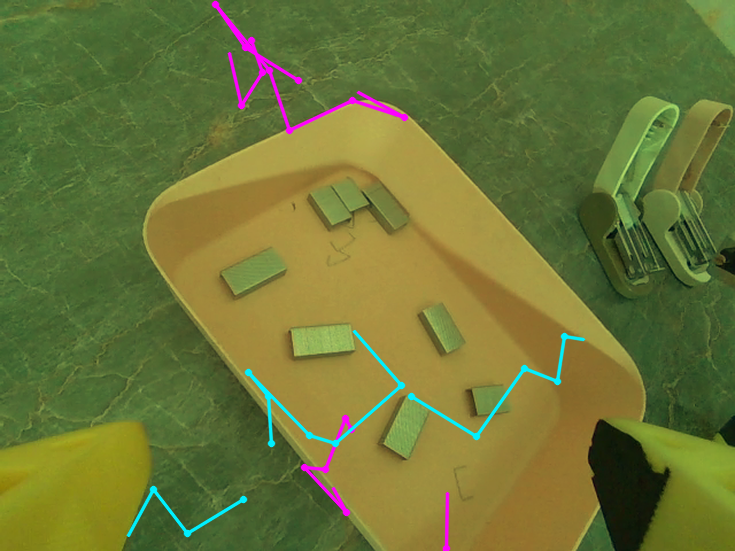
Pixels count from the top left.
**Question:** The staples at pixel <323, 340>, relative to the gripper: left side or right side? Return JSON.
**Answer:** {"answer": "left"}

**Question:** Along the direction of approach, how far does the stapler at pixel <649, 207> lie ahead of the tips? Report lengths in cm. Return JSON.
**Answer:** {"answer_cm": 22.0}

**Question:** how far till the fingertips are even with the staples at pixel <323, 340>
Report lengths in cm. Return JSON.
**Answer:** {"answer_cm": 8.9}

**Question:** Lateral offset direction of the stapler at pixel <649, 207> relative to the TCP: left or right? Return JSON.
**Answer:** {"answer": "right"}

